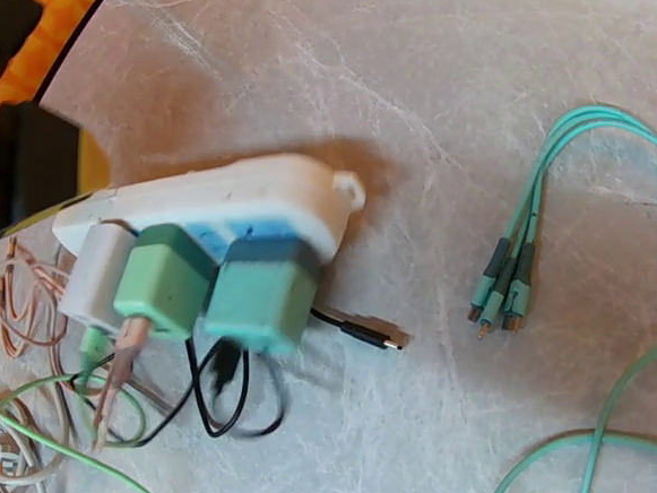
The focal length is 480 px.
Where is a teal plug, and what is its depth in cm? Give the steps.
Pixel: (261, 287)
Opposite edges: (218, 276), (312, 305)
Apparent size = √((312 - 218)² + (305 - 276)²) = 98 px
Actual size ≈ 4.4 cm
Distance = focal length · actual size / apparent size = 480 · 4.4 / 98 = 21.6 cm
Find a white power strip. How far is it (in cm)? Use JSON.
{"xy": [222, 191], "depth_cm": 20.8}
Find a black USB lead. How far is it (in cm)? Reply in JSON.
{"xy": [369, 333], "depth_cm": 21.0}
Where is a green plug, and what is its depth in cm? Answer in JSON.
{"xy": [165, 282], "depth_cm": 21.9}
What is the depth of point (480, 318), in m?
0.189
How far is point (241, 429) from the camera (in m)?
0.236
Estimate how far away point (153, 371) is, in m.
0.274
